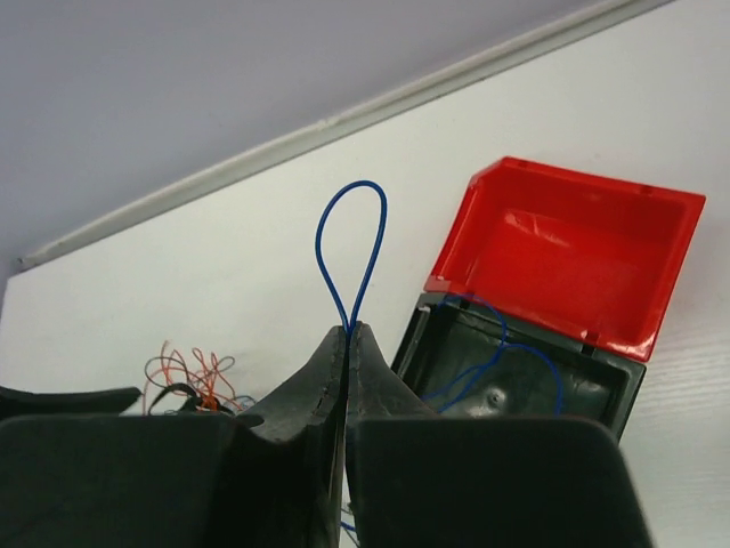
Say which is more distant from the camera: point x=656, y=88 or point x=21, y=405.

point x=656, y=88

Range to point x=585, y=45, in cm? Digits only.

45.0

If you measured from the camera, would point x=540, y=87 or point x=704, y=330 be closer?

point x=704, y=330

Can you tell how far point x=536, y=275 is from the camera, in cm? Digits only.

39.9

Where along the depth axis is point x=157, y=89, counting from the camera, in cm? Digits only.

49.4

